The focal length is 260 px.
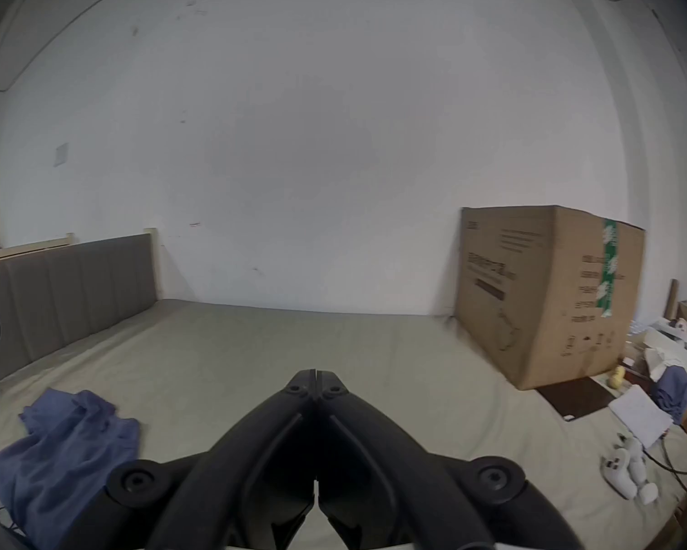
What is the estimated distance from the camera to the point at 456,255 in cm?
112.7

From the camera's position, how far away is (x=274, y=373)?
658 mm

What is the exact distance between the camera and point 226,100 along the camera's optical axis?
963 millimetres

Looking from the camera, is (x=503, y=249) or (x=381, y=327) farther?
(x=381, y=327)

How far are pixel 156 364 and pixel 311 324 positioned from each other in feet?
1.936

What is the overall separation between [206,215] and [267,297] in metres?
0.492

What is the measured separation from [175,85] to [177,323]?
1.238 meters

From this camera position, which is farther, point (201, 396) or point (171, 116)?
point (171, 116)

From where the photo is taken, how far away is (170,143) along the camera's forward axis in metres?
1.003

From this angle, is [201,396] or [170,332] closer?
[201,396]

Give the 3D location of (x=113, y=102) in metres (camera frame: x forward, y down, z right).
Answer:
(0.910, -1.079, -1.396)

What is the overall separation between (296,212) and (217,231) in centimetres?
39.6

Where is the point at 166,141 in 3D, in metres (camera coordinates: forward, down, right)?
(0.999, -0.694, -0.899)

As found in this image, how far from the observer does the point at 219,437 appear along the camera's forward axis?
405 mm

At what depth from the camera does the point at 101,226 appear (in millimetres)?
1089

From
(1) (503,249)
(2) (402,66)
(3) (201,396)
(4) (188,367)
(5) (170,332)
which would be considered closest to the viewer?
(3) (201,396)

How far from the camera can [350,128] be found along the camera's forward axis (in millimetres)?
1006

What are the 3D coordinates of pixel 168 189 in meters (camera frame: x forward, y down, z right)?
(1.058, -0.437, -0.882)

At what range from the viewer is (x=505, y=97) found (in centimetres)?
93.6

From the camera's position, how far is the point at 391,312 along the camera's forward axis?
119.3 cm

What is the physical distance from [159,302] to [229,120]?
0.980m

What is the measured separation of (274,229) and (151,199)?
2.385 ft

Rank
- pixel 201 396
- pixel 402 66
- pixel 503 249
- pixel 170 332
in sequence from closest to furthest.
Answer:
pixel 201 396 → pixel 503 249 → pixel 170 332 → pixel 402 66
